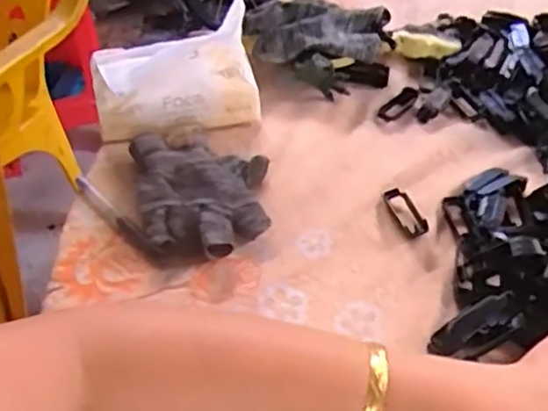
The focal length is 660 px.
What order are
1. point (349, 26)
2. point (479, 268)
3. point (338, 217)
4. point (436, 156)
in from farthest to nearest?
point (349, 26), point (436, 156), point (338, 217), point (479, 268)

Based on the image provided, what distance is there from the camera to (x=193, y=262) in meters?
0.462

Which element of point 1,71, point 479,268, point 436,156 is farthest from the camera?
point 1,71

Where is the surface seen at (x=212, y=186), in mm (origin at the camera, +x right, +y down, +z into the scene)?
(-46, -14, 487)

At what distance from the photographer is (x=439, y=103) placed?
618mm

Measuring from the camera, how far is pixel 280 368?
1.005 ft

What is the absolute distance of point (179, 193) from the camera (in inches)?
18.94

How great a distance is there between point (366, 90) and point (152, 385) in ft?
1.359

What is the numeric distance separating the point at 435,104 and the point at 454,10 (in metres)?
0.206

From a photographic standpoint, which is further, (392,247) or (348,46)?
(348,46)

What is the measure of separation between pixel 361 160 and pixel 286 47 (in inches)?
5.54

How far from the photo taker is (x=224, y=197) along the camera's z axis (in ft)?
1.590

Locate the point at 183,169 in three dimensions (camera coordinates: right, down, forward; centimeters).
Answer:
(-6.9, -2.7, 50.7)

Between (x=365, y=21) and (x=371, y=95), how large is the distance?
0.069 metres

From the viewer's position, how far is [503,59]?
63.9 centimetres

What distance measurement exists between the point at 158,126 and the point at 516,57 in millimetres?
345

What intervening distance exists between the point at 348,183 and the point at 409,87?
0.482 feet

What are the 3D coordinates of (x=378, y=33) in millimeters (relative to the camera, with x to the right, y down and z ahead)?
(101, -165, 641)

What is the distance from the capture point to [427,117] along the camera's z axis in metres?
0.609

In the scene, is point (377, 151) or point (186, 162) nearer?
point (186, 162)

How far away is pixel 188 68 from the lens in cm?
55.6

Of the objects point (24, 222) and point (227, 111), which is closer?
point (227, 111)

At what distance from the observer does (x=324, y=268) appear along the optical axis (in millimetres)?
470
